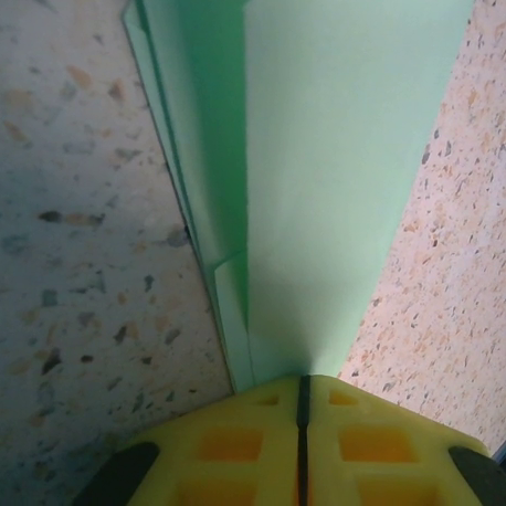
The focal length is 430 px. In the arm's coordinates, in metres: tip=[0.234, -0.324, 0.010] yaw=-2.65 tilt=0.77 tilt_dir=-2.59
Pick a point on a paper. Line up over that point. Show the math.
Paper: at (294, 88)
Spot straight below the gripper: (295, 393)
Error right in the image ≈ 0.000 m
Error up in the image ≈ 0.064 m
Image right, in the arm's axes = (cos(yaw), sin(yaw)) = (cos(-2.65), sin(-2.65)) = (-0.882, -0.472)
Image up, in the arm's axes = (-sin(yaw), cos(yaw)) = (0.472, -0.882)
Move = error right * image right + error up * image up = 0.000 * (-0.882, -0.472) + 0.064 * (0.472, -0.882) = (0.030, -0.056) m
Target = tip + move = (0.234, -0.324) + (0.030, -0.056) = (0.264, -0.380) m
Distance to move = sqrt(0.030^2 + (-0.056)^2) = 0.064 m
Lined up before the move (within 0.02 m)? 0.064 >= 0.02, so no
